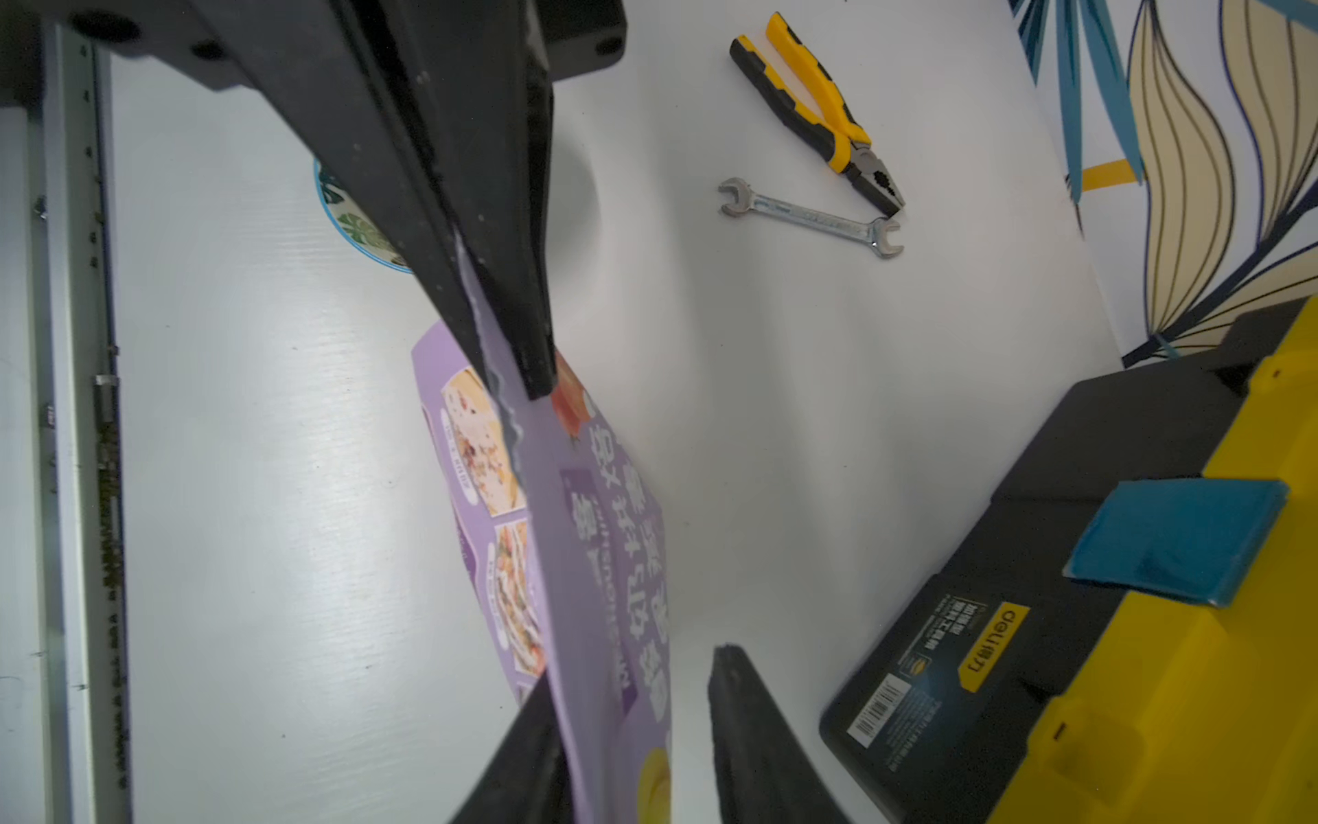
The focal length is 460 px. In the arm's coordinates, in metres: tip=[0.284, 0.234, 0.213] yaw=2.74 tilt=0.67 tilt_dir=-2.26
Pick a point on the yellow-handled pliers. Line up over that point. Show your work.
Yellow-handled pliers: at (835, 135)
Spot straight below the gripper: (576, 550)
Error right in the image ≈ 0.182 m
Error up in the image ≈ 0.286 m
Image right, in the arm's axes = (cos(yaw), sin(yaw)) = (cos(2.74), sin(2.74)) = (-0.920, 0.391)
Image up, in the arm's axes = (-sin(yaw), cos(yaw)) = (-0.391, -0.920)
Move = error right × image right + error up × image up = 0.182 × (-0.920, 0.391) + 0.286 × (-0.391, -0.920) = (-0.279, -0.192) m
New position = tip + move = (0.284, 0.234) + (-0.279, -0.192) = (0.005, 0.042) m
Distance to move = √((-0.279)² + (-0.192)²) = 0.339 m
Lined up before moving (within 0.02 m)? 0.339 ≥ 0.02, so no
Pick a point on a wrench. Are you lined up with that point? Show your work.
Wrench: at (748, 201)
Spot straight below the gripper: (576, 550)
Error right in the image ≈ 0.116 m
Error up in the image ≈ 0.234 m
Image right, in the arm's axes = (cos(yaw), sin(yaw)) = (cos(2.74), sin(2.74)) = (-0.920, 0.391)
Image up, in the arm's axes = (-sin(yaw), cos(yaw)) = (-0.391, -0.920)
Move = error right × image right + error up × image up = 0.116 × (-0.920, 0.391) + 0.234 × (-0.391, -0.920) = (-0.198, -0.170) m
New position = tip + move = (0.284, 0.234) + (-0.198, -0.170) = (0.086, 0.064) m
Distance to move = √((-0.198)² + (-0.170)²) = 0.261 m
Lined up (within 0.02 m)? 0.261 ≥ 0.02, so no
